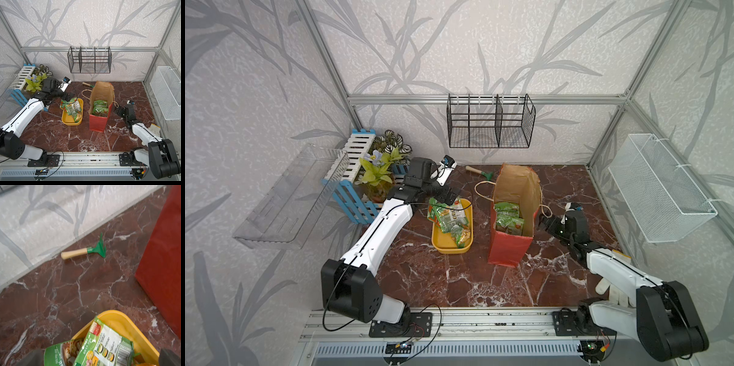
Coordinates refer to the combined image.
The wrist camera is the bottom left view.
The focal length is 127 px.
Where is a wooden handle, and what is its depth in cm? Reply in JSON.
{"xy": [84, 251], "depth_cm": 43.1}
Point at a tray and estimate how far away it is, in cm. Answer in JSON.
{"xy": [117, 318], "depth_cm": 30.7}
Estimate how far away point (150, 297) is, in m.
0.35
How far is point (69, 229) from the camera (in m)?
0.47
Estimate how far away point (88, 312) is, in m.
0.36
